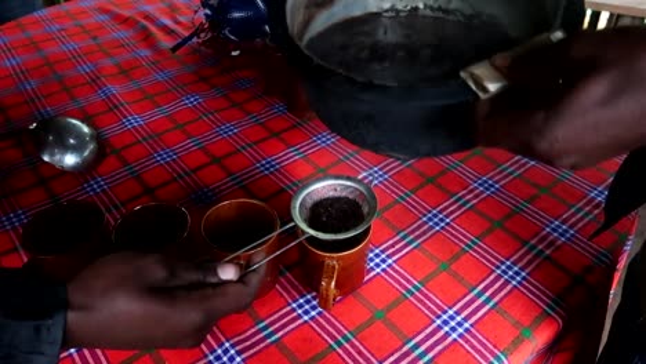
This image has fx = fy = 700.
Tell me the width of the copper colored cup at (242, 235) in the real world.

Approx. 7.6 centimeters.

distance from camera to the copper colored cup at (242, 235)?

Approx. 72.5 centimeters.

